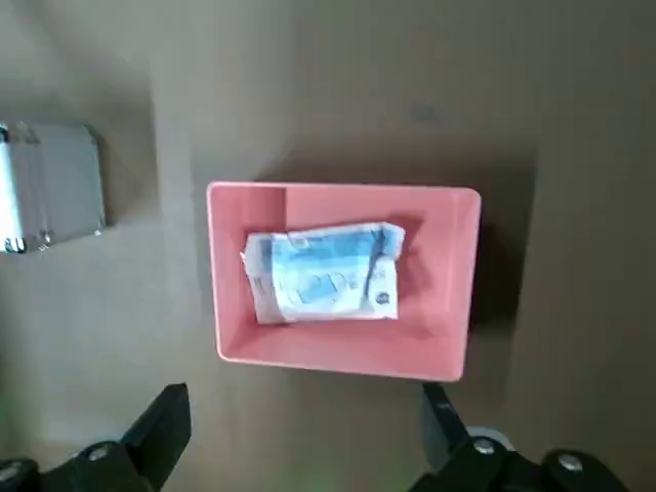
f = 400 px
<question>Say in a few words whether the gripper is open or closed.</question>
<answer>The gripper is open.</answer>
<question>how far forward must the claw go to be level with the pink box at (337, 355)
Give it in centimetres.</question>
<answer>37.6</answer>
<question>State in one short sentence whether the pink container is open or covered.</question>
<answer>The pink container is open at the top, with no lid on it.</answer>
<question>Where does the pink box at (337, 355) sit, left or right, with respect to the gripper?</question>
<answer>right</answer>
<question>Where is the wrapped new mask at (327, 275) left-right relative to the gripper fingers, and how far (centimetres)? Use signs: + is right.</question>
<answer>0.4</answer>
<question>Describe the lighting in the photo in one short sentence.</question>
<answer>The lighting is dim and uneven, with a dark shadow on the right side of the bin.</answer>
